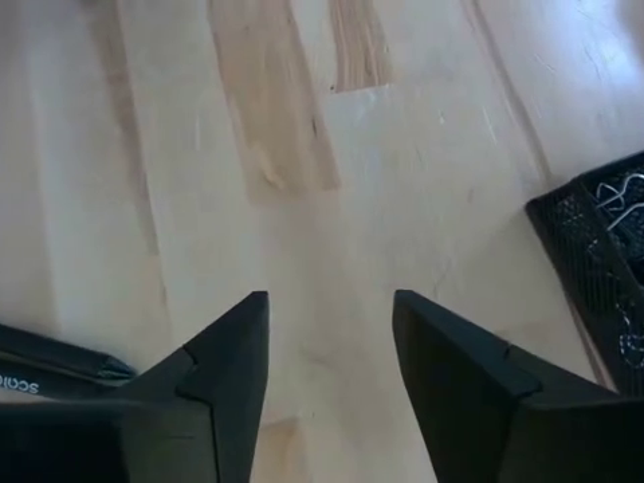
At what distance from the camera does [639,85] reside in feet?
0.783

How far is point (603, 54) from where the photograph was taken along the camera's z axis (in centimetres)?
24.1

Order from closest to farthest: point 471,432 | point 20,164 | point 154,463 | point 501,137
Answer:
point 154,463, point 471,432, point 20,164, point 501,137

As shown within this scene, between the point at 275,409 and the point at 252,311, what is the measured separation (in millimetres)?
104

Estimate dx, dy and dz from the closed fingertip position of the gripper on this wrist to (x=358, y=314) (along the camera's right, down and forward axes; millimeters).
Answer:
(12, 14, 83)

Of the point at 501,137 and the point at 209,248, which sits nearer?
the point at 209,248

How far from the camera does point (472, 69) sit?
22.9 cm

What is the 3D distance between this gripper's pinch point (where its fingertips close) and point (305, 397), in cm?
8.7

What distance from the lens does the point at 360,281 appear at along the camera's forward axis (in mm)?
196

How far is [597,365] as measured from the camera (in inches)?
7.87

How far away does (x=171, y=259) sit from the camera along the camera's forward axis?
0.188m

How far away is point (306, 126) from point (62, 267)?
0.417ft

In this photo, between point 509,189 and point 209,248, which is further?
point 509,189

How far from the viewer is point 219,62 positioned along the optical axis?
0.699ft

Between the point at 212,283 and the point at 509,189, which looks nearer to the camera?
the point at 212,283

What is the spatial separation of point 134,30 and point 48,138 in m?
0.069

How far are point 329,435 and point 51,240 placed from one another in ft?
0.475

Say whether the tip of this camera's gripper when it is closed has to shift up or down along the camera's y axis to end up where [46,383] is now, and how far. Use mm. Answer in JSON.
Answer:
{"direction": "down", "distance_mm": 37}

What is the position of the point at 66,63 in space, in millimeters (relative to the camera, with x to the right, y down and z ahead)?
(-124, -86, 204)

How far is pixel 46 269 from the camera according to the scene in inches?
7.11

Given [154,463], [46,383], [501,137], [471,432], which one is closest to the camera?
[154,463]

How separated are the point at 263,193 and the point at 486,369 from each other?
148 mm

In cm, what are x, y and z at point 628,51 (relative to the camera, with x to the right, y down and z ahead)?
(16.5, -10.3, 24.3)

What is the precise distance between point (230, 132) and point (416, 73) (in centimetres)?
10.0

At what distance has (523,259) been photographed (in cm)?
20.8

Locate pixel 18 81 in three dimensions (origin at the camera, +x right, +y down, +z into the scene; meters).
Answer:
(-0.145, -0.077, 0.199)

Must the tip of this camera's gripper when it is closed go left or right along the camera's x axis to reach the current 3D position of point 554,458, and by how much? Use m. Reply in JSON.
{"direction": "right", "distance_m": 0.023}
